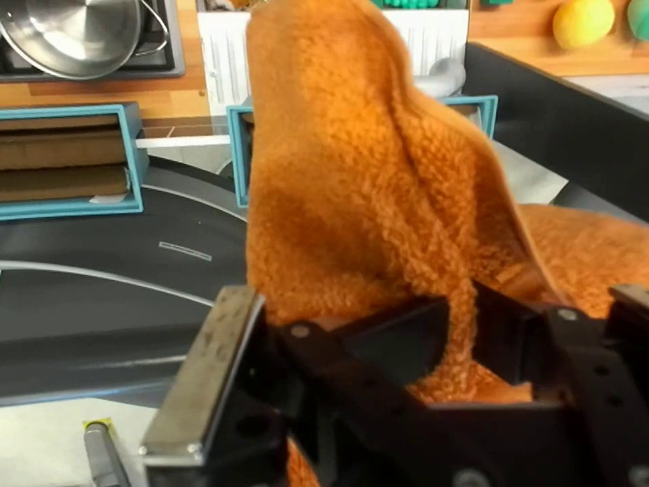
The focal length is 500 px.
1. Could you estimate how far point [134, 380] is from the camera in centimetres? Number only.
17.1
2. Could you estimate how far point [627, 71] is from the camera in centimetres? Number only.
65.8
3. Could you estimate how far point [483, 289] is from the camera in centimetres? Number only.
14.3
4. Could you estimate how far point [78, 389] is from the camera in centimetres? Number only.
17.0
